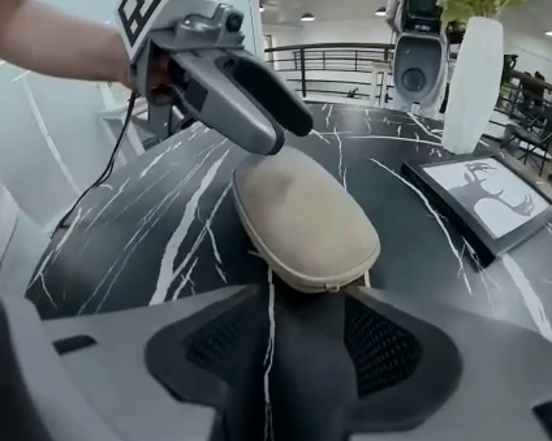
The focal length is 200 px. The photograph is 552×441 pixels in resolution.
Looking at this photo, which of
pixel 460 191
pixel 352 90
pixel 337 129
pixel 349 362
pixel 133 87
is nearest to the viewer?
pixel 349 362

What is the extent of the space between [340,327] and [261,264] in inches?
2.98

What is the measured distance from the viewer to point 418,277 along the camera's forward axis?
0.126 m

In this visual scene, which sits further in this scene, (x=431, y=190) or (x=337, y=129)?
(x=337, y=129)

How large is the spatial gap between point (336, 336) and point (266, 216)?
9.2cm

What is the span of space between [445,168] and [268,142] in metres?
0.234

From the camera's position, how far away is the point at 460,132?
0.652 feet

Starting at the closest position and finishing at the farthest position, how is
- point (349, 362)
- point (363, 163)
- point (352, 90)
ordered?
1. point (349, 362)
2. point (363, 163)
3. point (352, 90)

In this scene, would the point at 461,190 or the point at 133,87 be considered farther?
the point at 461,190

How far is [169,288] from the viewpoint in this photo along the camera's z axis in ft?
0.505

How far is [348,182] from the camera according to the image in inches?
8.44

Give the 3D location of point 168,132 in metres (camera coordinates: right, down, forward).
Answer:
(-0.110, -0.085, 0.175)

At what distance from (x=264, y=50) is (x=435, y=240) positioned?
414.9cm

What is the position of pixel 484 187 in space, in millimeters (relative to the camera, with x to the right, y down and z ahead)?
(249, -31, 156)

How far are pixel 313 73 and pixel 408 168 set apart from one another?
3929mm

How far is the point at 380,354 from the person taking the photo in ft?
0.253

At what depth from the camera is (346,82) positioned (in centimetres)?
283.0

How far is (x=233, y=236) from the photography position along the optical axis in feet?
0.607

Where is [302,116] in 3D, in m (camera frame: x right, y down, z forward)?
(0.024, -0.098, 0.166)

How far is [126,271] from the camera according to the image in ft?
0.553

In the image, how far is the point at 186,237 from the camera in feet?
0.627

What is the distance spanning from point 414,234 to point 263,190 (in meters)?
0.139

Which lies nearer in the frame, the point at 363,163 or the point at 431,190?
the point at 431,190
